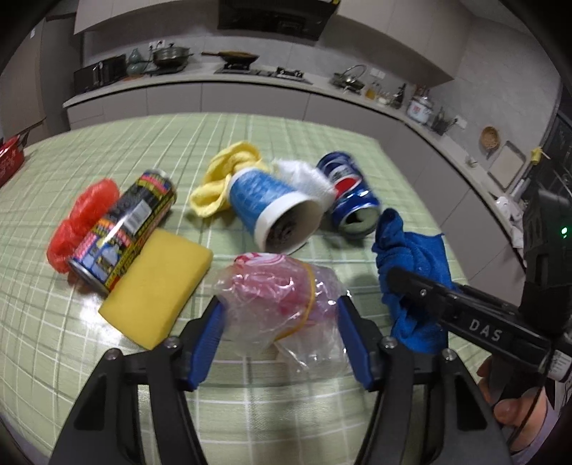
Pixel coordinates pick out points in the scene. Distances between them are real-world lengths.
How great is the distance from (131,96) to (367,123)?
1941 millimetres

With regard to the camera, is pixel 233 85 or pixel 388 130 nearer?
pixel 233 85

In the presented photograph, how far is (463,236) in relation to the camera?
40.74 inches

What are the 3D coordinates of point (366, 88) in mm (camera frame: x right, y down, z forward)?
(871, -1557, 1651)

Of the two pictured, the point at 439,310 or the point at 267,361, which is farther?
the point at 267,361

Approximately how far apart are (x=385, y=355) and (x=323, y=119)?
180.1 cm

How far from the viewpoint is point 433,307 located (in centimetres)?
9.0

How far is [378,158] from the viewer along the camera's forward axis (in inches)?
18.33

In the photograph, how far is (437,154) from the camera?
46.72 inches

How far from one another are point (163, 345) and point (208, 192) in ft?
0.653

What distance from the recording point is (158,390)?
0.049 m

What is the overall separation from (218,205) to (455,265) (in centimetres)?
38.2

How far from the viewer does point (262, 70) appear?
1.440 metres

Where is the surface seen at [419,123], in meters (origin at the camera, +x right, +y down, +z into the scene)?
(1.340, -1.152, 1.533)

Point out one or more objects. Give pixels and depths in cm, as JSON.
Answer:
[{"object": "crumpled plastic bag", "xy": [275, 304], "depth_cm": 11.2}]

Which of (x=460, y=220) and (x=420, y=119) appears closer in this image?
(x=460, y=220)

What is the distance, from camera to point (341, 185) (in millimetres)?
241

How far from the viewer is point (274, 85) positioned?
127.9cm
